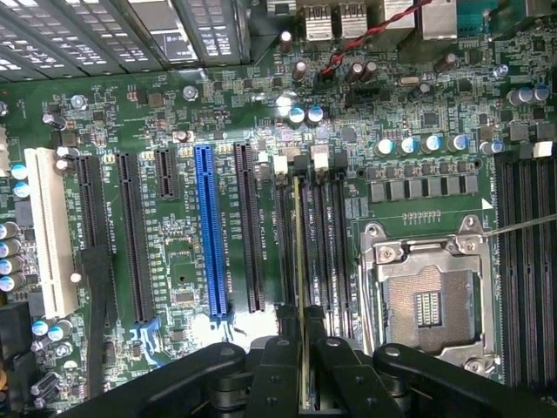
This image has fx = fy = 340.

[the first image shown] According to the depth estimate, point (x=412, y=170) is 0.189 m from the camera.
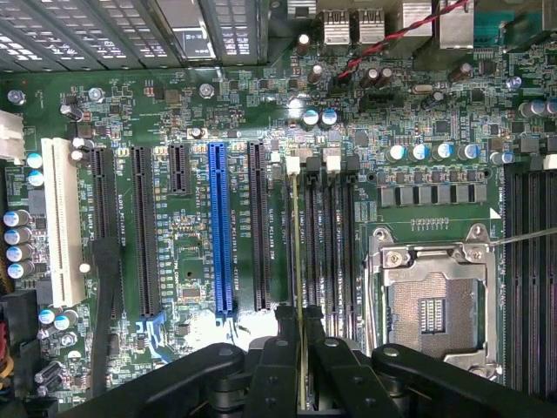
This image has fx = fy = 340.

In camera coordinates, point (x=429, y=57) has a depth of 0.175 m.
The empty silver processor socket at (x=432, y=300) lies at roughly 0.192 m from the camera.
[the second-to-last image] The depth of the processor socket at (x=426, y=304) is 0.192 m.
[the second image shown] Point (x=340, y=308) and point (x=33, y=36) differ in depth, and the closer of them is point (x=33, y=36).
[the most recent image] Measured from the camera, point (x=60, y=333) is 0.187 m away.
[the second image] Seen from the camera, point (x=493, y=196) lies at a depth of 0.193 m.
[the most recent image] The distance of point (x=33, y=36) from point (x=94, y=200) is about 0.079 m.
